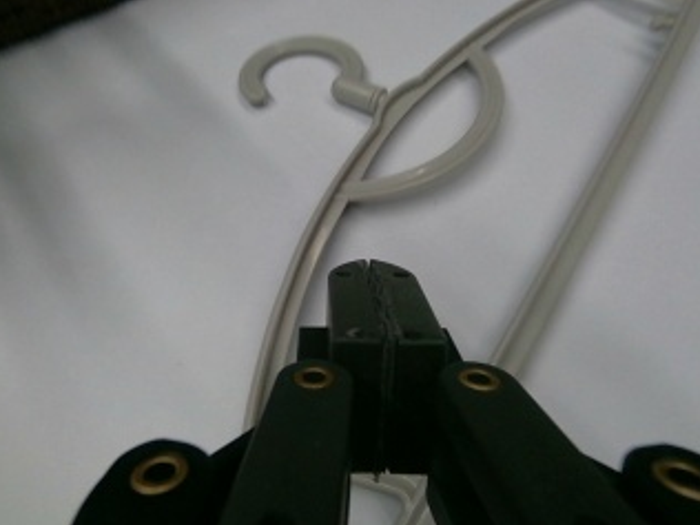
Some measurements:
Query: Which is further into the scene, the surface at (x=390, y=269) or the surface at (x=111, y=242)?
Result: The surface at (x=111, y=242)
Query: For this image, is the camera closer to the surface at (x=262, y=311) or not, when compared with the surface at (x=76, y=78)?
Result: Yes
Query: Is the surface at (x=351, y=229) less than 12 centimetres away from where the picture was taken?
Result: No
